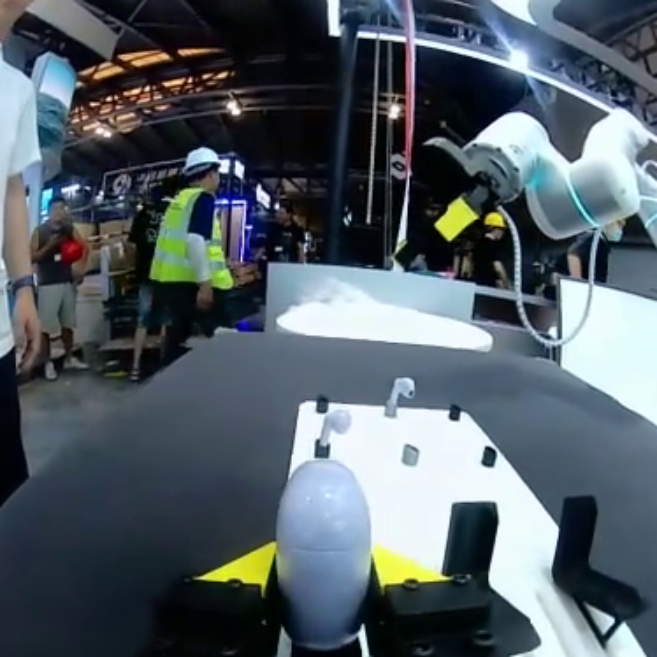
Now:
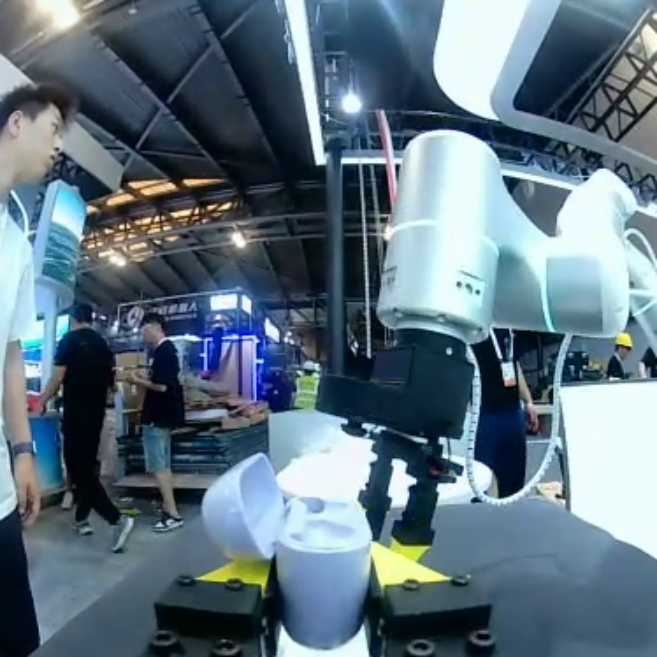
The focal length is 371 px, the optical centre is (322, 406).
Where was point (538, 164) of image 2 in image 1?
[567, 73]
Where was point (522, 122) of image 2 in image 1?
[559, 31]
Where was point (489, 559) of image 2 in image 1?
[513, 391]
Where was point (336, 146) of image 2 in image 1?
[353, 20]
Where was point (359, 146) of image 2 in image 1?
[378, 23]
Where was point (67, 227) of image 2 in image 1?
[56, 97]
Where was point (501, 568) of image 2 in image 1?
[527, 400]
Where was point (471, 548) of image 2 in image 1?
[494, 381]
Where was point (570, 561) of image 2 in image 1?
[588, 408]
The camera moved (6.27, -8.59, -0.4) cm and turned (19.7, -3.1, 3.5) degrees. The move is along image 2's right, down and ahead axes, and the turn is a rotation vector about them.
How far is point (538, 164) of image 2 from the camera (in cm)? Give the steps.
Match in image 1: (567, 73)
Lens distortion: too large to triangulate
Estimated depth ≈ 264.7 cm
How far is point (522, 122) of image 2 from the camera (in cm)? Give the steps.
Match in image 1: (559, 31)
Lens distortion: too large to triangulate
Estimated depth ≈ 171.7 cm
